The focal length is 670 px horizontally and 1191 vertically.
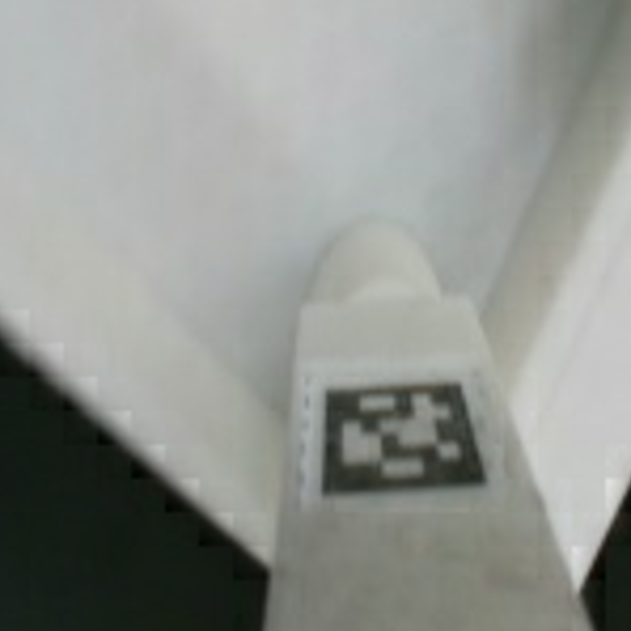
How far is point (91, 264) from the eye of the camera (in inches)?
5.86

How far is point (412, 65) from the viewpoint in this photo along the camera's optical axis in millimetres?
143

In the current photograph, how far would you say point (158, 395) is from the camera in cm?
14.2

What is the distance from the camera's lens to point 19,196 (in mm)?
147

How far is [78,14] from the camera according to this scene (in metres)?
0.141

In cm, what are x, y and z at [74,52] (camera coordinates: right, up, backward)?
(-4.9, 3.0, -14.2)

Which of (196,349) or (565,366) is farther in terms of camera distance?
(196,349)

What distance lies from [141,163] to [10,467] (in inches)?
2.02

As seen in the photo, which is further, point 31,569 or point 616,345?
point 31,569

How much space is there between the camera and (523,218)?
0.145m

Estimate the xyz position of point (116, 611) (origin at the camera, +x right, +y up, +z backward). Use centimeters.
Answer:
(-4.8, -4.0, -16.5)

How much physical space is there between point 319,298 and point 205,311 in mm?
26

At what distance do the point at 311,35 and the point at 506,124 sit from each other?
0.043 m

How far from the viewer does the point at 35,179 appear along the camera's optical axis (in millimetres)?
147

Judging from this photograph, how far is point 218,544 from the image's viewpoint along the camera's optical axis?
0.533ft

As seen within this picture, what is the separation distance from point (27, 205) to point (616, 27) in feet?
0.401

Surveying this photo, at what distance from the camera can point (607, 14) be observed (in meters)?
0.136

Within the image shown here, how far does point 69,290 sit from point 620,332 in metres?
0.112

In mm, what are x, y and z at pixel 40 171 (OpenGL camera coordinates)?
(-57, 17, -147)

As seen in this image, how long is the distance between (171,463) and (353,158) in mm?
52
